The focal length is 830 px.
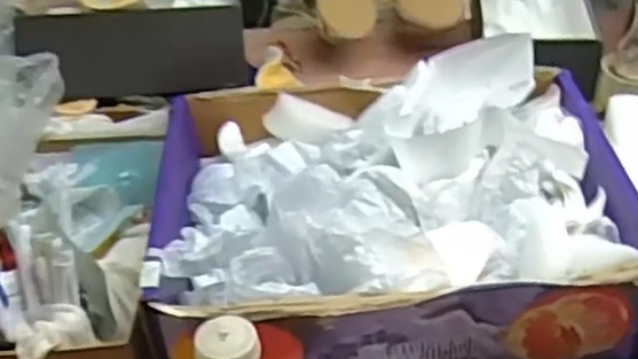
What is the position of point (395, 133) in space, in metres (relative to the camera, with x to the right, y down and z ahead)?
(0.070, -0.041, 0.749)

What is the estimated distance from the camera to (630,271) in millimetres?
617

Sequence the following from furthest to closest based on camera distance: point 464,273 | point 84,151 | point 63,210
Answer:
point 84,151 → point 63,210 → point 464,273

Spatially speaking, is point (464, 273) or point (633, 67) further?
point (633, 67)

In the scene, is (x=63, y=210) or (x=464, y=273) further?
(x=63, y=210)

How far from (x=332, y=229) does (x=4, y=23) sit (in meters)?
0.409

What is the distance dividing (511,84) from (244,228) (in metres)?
0.306

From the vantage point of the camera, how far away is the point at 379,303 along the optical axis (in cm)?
60.4

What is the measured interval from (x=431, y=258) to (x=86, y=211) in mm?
415

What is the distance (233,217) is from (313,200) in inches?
2.77

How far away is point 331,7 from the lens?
1132 millimetres

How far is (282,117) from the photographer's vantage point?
2.776 ft

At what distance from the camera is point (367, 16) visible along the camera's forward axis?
1103mm

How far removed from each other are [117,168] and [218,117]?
123mm

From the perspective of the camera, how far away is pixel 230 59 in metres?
1.023

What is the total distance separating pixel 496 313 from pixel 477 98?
24.1 centimetres

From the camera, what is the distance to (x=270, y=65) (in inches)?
43.94

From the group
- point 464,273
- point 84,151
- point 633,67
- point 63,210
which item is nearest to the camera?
point 464,273

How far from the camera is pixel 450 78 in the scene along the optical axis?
782mm

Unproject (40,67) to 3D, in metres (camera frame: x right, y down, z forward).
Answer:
(-0.255, -0.102, 0.796)

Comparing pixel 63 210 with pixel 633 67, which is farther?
pixel 633 67

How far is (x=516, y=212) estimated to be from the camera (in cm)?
70.6

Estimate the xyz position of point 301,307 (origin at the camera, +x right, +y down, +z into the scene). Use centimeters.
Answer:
(-1.2, 9.5, 60.6)
